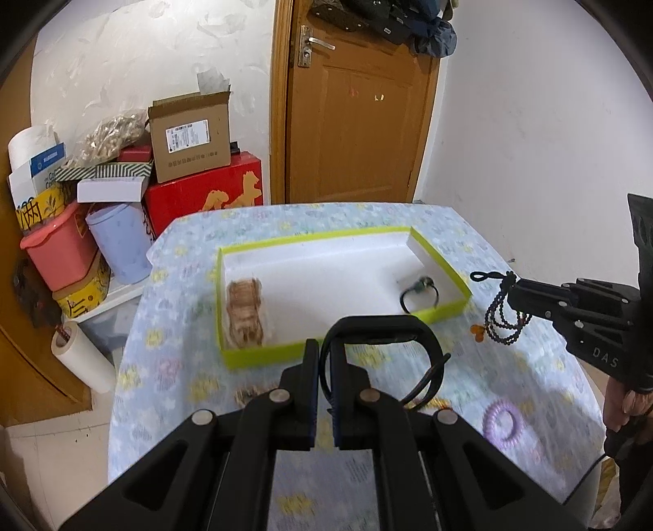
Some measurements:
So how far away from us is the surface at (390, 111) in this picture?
978 millimetres
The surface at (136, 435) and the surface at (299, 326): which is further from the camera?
The surface at (299, 326)
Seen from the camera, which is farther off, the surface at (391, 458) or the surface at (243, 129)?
The surface at (243, 129)
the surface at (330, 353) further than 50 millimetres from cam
Yes
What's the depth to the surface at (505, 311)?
287 millimetres
